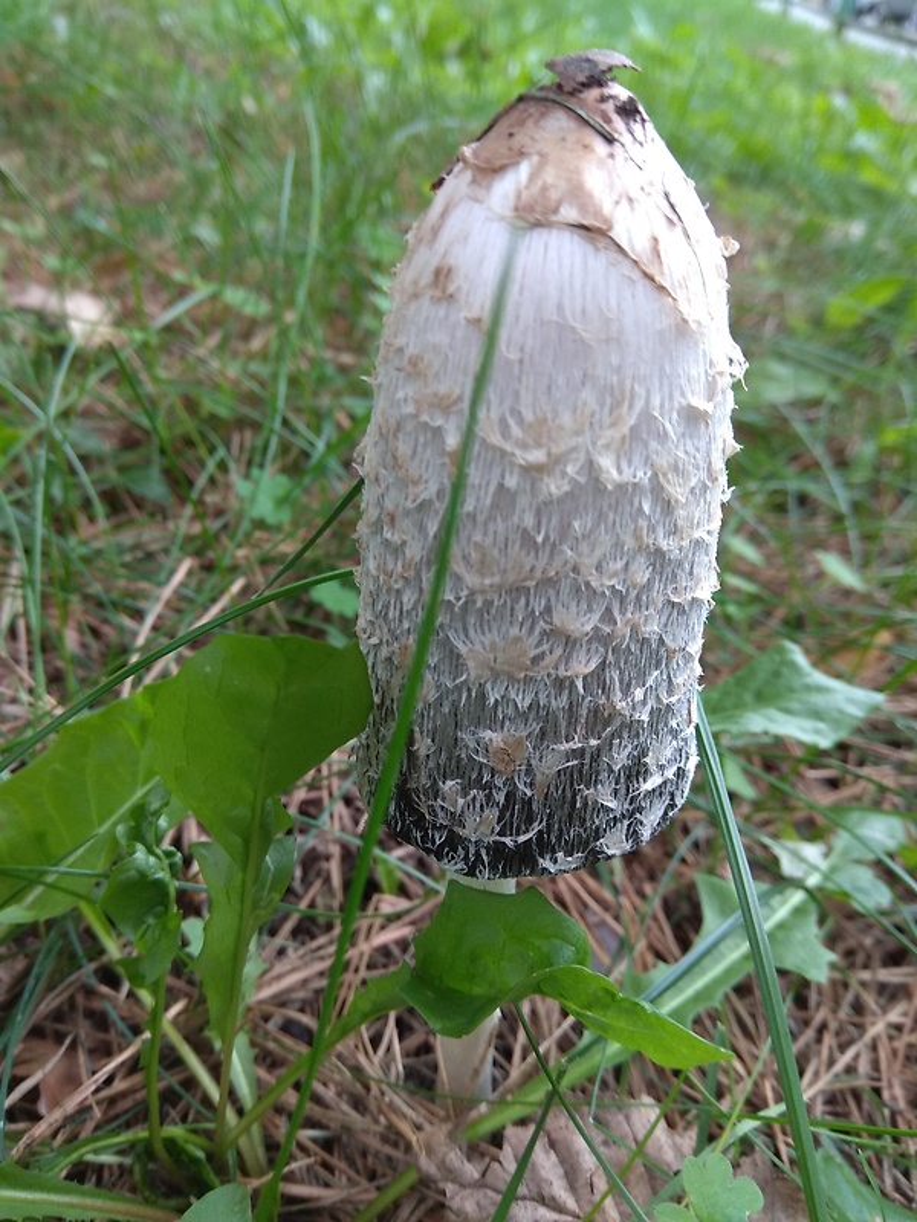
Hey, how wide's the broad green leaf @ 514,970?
2.2 centimetres.

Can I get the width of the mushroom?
4.6 centimetres.

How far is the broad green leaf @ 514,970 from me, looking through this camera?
18.6 centimetres.

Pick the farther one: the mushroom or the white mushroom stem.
The white mushroom stem.

